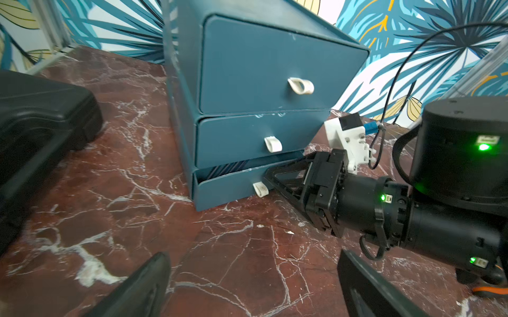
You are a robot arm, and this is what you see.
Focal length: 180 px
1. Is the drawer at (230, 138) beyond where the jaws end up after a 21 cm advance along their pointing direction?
Nope.
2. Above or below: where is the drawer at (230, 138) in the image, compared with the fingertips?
Above.
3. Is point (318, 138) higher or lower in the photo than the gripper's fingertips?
Higher.
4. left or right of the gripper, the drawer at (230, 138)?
Left.
